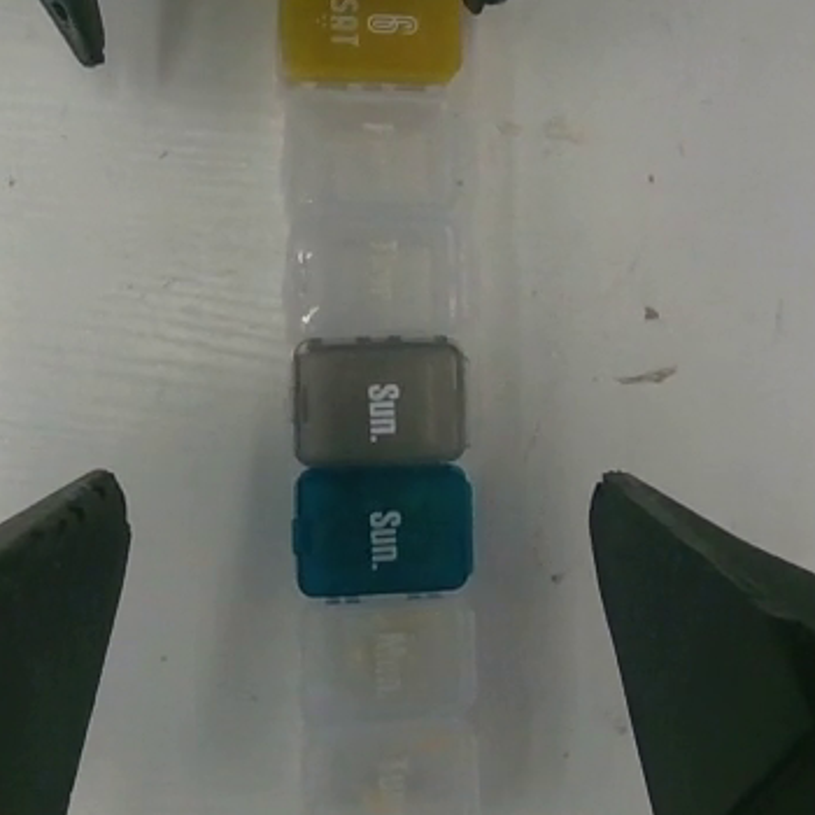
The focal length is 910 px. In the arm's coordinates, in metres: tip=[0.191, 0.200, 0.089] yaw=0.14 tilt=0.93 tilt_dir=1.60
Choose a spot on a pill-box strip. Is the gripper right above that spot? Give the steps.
Pill-box strip: at (378, 322)
Going straight down, the gripper lands at: (329, 476)
Error right in the image ≈ 0.011 m
Error up in the image ≈ 0.035 m
Image right, in the arm's axes = (cos(yaw), sin(yaw)) = (cos(0.14), sin(0.14)) = (0.990, 0.140)
Image up, in the arm's axes = (-sin(yaw), cos(yaw)) = (-0.140, 0.990)
Move = error right · image right + error up · image up = 0.011 · (0.990, 0.140) + 0.035 · (-0.140, 0.990) = (0.006, 0.036) m
New position = tip + move = (0.191, 0.200) + (0.006, 0.036) = (0.197, 0.236) m
Distance to move = √(0.006² + 0.036²) = 0.036 m
Lined up (within 0.02 m)? 0.036 ≥ 0.02, so no
